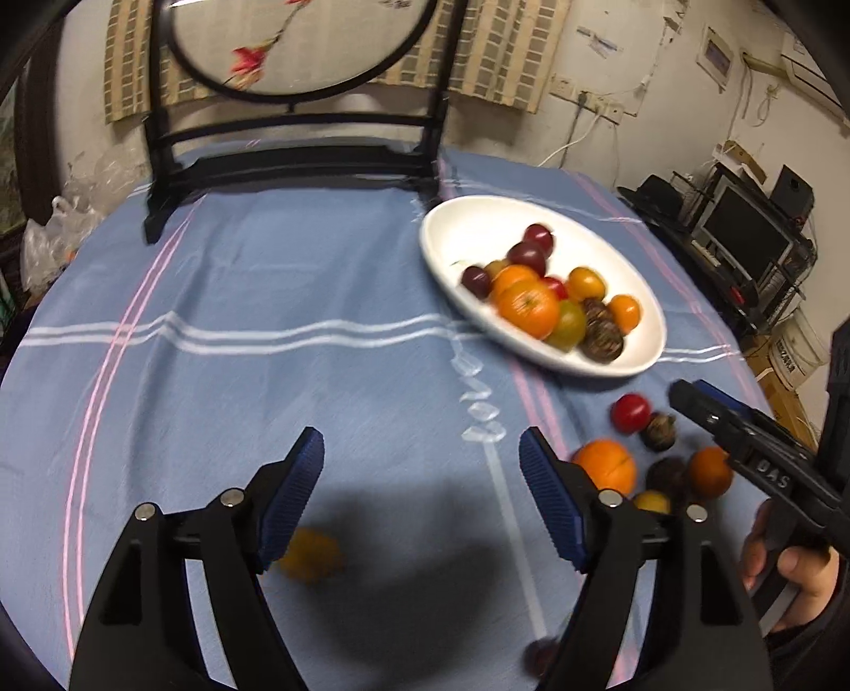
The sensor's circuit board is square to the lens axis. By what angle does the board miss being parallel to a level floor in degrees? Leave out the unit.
41
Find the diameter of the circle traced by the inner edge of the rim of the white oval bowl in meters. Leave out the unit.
0.246
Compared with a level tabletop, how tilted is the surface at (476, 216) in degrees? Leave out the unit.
36
